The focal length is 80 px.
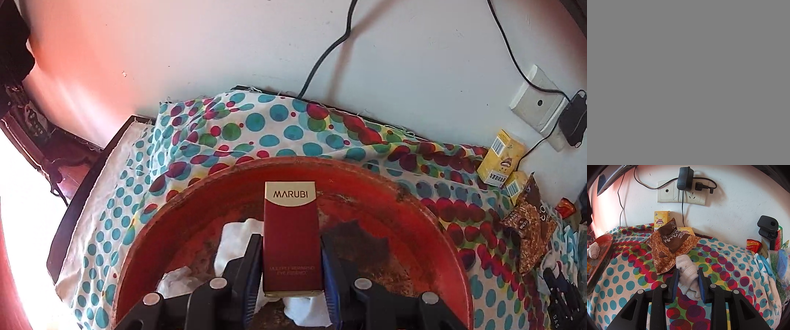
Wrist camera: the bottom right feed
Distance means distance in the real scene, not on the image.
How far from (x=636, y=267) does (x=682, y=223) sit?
20.5cm

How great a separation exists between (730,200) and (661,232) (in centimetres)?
22.0

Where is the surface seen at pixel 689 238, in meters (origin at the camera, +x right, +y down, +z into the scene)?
(0.002, -0.028, 0.162)

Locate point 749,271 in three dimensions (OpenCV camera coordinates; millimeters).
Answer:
(168, 55, 160)

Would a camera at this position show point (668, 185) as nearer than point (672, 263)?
No

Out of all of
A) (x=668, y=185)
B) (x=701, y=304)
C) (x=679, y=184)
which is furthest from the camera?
(x=668, y=185)

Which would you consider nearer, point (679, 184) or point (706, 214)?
point (679, 184)

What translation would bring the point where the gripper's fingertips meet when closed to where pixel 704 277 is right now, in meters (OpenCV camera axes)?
(0.019, -0.003, -0.036)

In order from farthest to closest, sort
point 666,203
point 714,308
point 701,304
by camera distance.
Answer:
1. point 666,203
2. point 701,304
3. point 714,308

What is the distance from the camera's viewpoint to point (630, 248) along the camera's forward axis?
18.2 cm

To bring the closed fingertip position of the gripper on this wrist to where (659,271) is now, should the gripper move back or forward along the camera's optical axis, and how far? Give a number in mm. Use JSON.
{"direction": "forward", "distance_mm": 22}

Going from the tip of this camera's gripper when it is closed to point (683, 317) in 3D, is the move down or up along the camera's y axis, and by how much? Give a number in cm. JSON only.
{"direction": "down", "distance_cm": 7.2}

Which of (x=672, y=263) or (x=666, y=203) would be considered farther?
(x=666, y=203)

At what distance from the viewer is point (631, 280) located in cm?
13.1

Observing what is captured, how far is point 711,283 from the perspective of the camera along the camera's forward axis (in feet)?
0.275

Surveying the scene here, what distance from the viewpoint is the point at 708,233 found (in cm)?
26.8

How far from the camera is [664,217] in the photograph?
0.228m

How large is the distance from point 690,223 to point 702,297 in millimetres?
239

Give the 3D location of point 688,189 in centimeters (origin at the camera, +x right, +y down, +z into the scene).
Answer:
(0.0, -16.3, 15.9)

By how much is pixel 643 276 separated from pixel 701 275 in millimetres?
128

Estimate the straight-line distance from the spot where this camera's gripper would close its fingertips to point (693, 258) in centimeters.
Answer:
7.2

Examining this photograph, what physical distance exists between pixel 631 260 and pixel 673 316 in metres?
0.172

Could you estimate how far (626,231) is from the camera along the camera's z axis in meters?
0.259

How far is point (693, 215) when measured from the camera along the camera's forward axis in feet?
0.786

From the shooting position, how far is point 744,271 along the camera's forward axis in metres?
0.165

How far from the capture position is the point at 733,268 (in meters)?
0.179

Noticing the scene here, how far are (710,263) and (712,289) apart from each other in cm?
12.2
